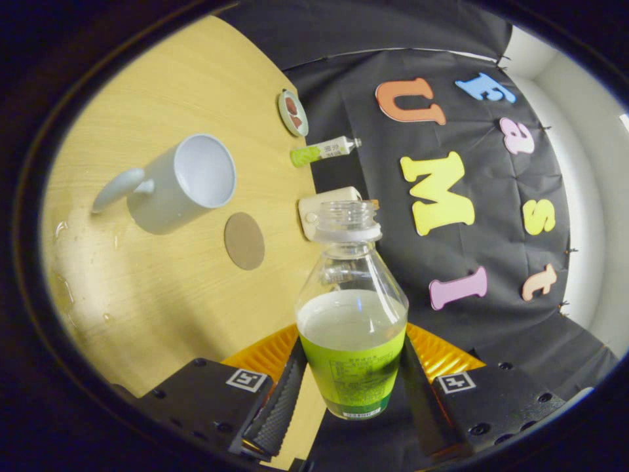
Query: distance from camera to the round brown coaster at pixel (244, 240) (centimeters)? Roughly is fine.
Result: approx. 36 cm
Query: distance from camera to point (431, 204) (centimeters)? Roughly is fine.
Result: approx. 72 cm
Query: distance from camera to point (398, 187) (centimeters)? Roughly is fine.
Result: approx. 74 cm
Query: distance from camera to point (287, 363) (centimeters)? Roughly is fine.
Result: approx. 9 cm
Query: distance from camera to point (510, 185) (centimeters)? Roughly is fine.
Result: approx. 61 cm
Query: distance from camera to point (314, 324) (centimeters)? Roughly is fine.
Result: approx. 10 cm
